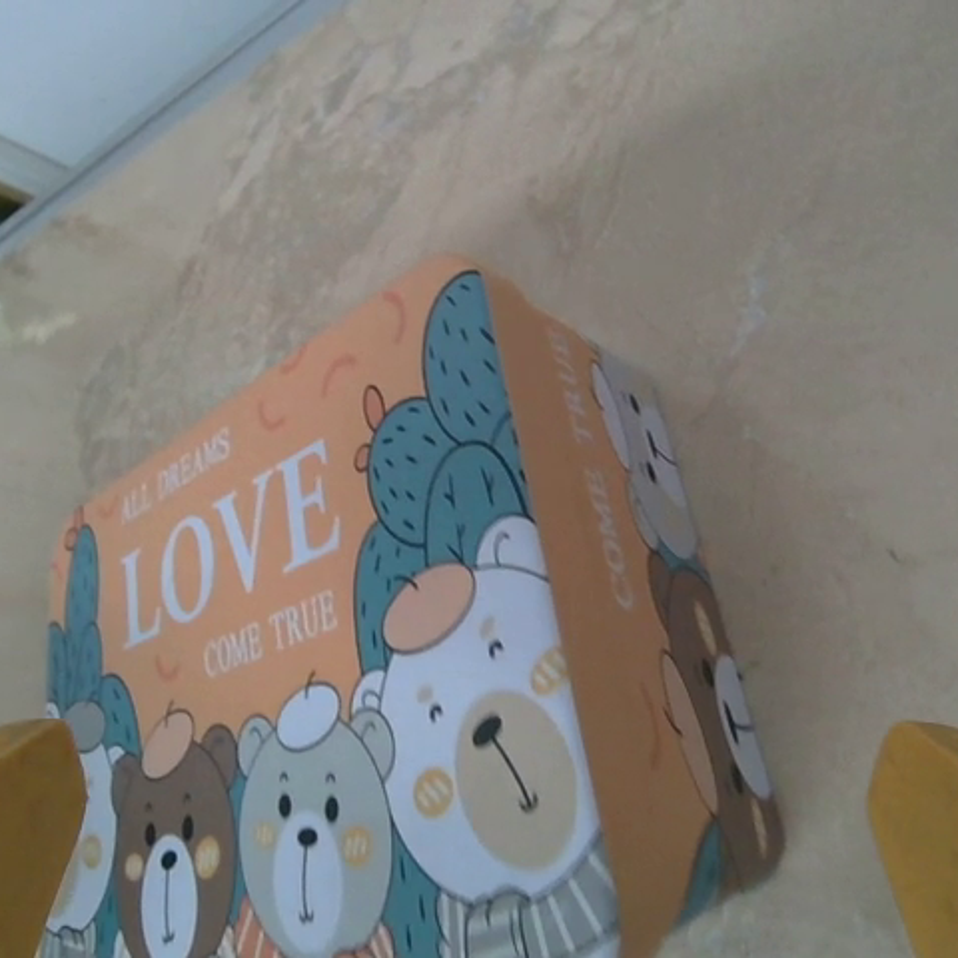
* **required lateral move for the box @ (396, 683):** left
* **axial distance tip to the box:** 4 cm
